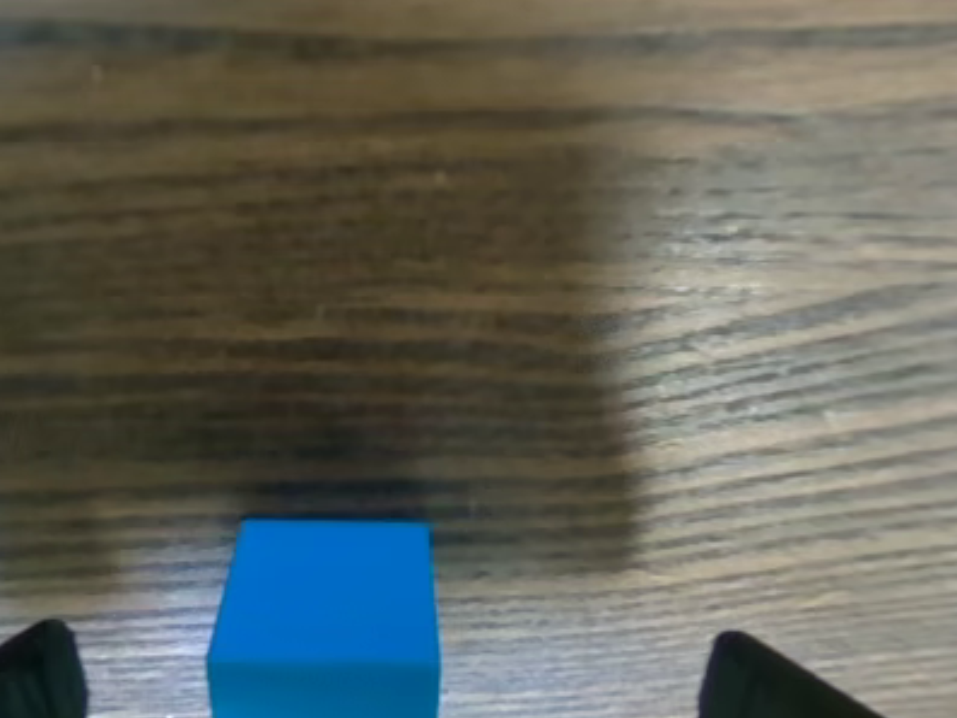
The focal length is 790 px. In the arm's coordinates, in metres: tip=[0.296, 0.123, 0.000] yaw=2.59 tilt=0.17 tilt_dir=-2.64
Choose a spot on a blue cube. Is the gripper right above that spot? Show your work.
Blue cube: pixel (326, 668)
Spot straight below the gripper: (394, 663)
Gap right in the picture: about -0.007 m
Gap up in the picture: about 0.008 m
Picture right, in the arm's axes = (cos(yaw), sin(yaw)) = (cos(2.59), sin(2.59)) = (-0.852, 0.524)
Picture up, in the arm's axes = (-sin(yaw), cos(yaw)) = (-0.524, -0.852)
Move = gap right * picture right + gap up * picture up = -0.007 * (-0.852, 0.524) + 0.008 * (-0.524, -0.852) = (0.002, -0.010) m
Target = tip + move = (0.296, 0.123) + (0.002, -0.010) = (0.298, 0.113) m
Distance to move = sqrt(0.002^2 + (-0.010)^2) = 0.010 m
Lined up (within 0.02 m)? 0.010 < 0.02, so yes
